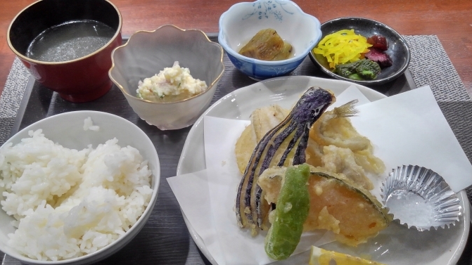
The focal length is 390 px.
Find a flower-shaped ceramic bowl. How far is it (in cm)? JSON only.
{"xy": [161, 57], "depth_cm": 33.6}
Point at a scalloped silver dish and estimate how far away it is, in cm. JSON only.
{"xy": [420, 198], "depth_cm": 27.0}
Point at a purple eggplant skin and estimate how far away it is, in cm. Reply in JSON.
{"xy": [269, 158], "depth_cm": 26.4}
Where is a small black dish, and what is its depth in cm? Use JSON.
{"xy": [367, 31], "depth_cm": 38.6}
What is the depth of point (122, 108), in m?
0.335
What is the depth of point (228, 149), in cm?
29.5
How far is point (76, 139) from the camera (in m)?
0.287
